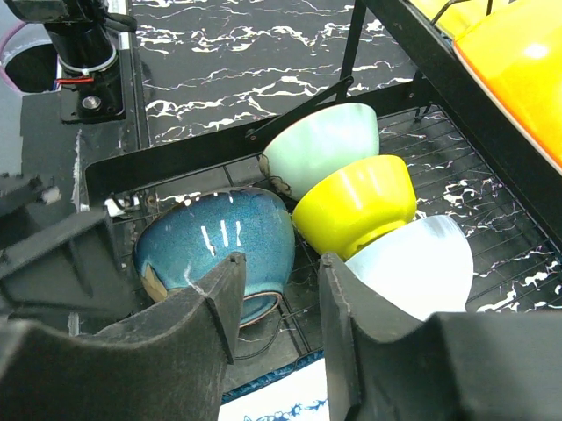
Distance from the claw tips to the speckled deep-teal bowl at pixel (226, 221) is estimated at 10.6 cm.
